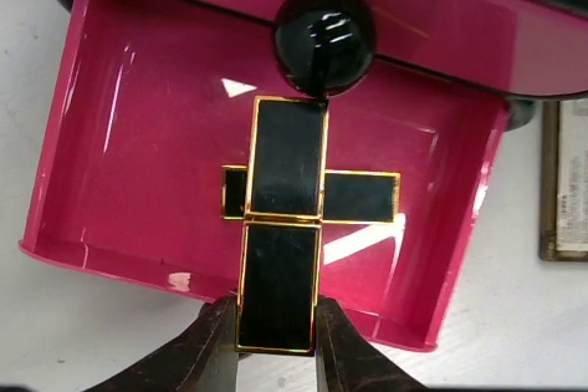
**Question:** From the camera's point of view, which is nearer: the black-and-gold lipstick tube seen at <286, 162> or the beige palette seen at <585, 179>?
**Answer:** The black-and-gold lipstick tube.

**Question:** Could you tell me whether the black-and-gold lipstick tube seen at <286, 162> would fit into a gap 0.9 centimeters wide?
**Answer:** No.

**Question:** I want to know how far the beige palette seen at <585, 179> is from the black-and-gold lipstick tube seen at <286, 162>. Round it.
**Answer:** About 25 centimeters.

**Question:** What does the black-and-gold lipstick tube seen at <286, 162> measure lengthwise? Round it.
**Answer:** About 7 centimeters.

